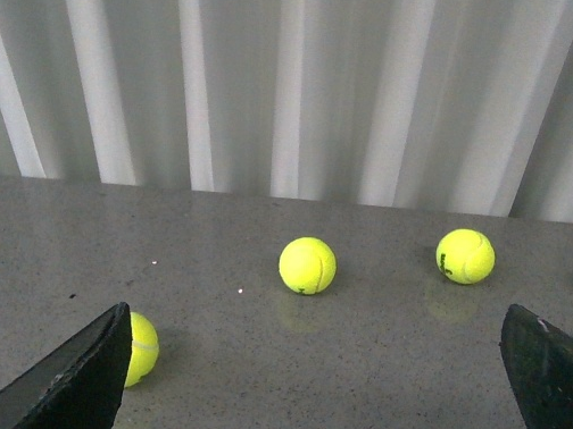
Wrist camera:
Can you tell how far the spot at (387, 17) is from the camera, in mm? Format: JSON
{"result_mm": 621}

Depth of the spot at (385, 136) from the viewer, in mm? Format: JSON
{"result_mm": 690}

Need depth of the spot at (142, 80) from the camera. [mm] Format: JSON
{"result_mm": 688}

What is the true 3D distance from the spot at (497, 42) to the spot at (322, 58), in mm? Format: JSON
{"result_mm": 239}

